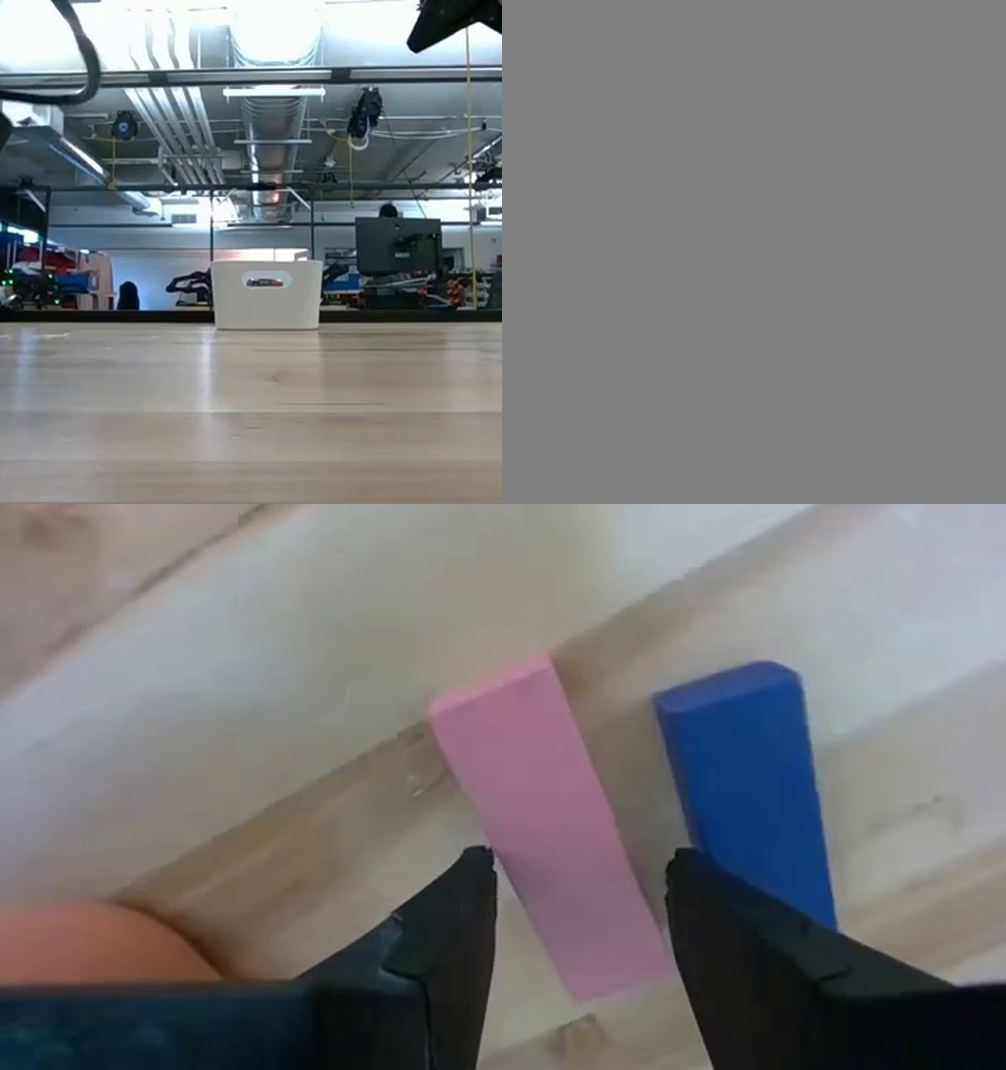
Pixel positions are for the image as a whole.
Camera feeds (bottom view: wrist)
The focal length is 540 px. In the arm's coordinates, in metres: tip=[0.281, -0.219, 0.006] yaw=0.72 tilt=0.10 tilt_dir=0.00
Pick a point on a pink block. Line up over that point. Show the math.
Pink block: pixel (538, 812)
Going straight down, the gripper lands at: (581, 864)
Error right in the image ≈ -0.009 m
Error up in the image ≈ 0.012 m
Image right, in the arm's axes = (cos(yaw), sin(yaw)) = (cos(0.72), sin(0.72)) = (0.752, 0.659)
Image up, in the arm's axes = (-sin(yaw), cos(yaw)) = (-0.659, 0.752)
Move = error right × image right + error up × image up = -0.009 × (0.752, 0.659) + 0.012 × (-0.659, 0.752) = (-0.015, 0.003) m
Target = tip + move = (0.281, -0.219) + (-0.015, 0.003) = (0.266, -0.216) m
Length of the move = √((-0.015)² + 0.003²) = 0.015 m
Lined up to begin with (within 0.02 m)? 0.015 < 0.02, so yes
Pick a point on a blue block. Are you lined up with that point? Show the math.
Blue block: pixel (744, 790)
Going straight down, the gripper lands at: (581, 864)
Error right in the image ≈ 0.030 m
Error up in the image ≈ 0.019 m
Image right, in the arm's axes = (cos(yaw), sin(yaw)) = (cos(0.72), sin(0.72)) = (0.752, 0.659)
Image up, in the arm's axes = (-sin(yaw), cos(yaw)) = (-0.659, 0.752)
Move = error right × image right + error up × image up = 0.030 × (0.752, 0.659) + 0.019 × (-0.659, 0.752) = (0.010, 0.034) m
Target = tip + move = (0.281, -0.219) + (0.010, 0.034) = (0.291, -0.185) m
Length of the move = √(0.010² + 0.034²) = 0.035 m
Lined up (within 0.02 m)? 0.035 ≥ 0.02, so no
